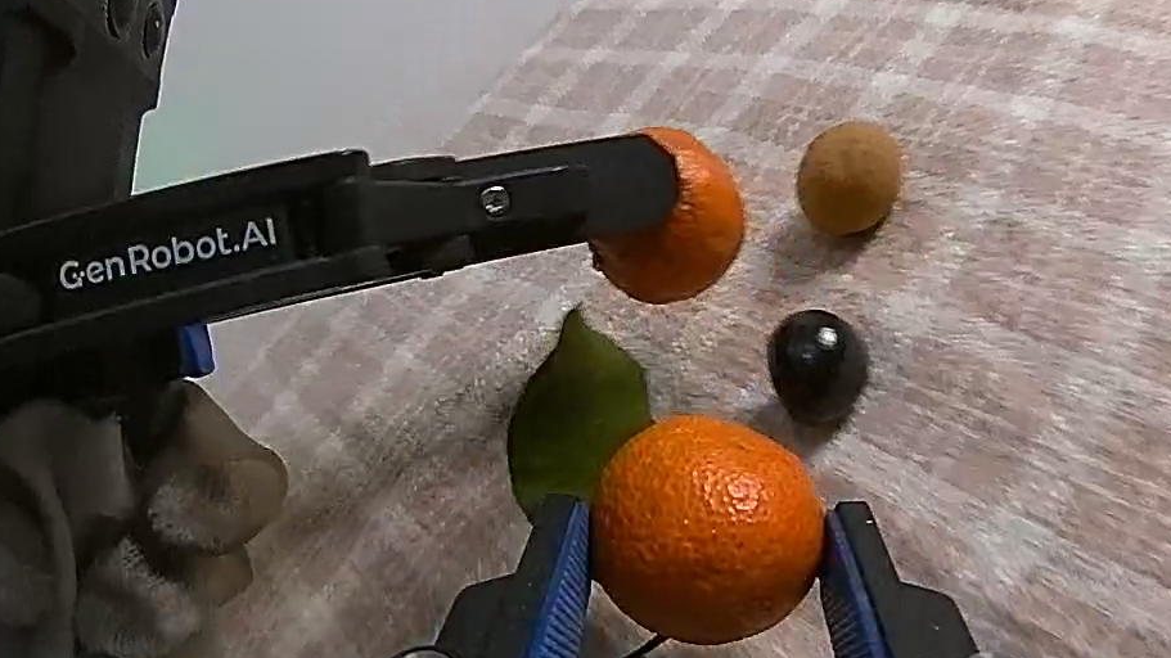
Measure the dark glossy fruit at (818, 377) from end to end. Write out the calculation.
Actual span ≈ 2.5 cm
Opposite edges: (818, 310), (818, 424)
Apparent span = 424 - 310 = 114 px
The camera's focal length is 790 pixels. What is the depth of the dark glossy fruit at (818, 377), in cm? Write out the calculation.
Depth = focal length · actual span / apparent span = 790 · 2.5 / 114 = 17.3 cm
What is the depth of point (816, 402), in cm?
17.0
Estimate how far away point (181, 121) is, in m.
0.29
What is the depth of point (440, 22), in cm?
36.0
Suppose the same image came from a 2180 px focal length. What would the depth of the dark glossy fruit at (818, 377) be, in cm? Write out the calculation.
Depth = focal length · actual span / apparent span = 2180 · 2.5 / 114 = 47.8 cm
